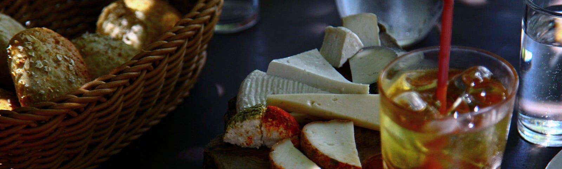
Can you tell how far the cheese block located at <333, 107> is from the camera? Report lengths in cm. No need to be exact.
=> 54 cm
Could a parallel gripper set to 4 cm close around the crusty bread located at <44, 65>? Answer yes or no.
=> no
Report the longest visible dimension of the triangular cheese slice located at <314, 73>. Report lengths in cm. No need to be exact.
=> 8 cm
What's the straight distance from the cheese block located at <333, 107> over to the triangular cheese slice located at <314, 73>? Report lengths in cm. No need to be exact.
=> 5 cm
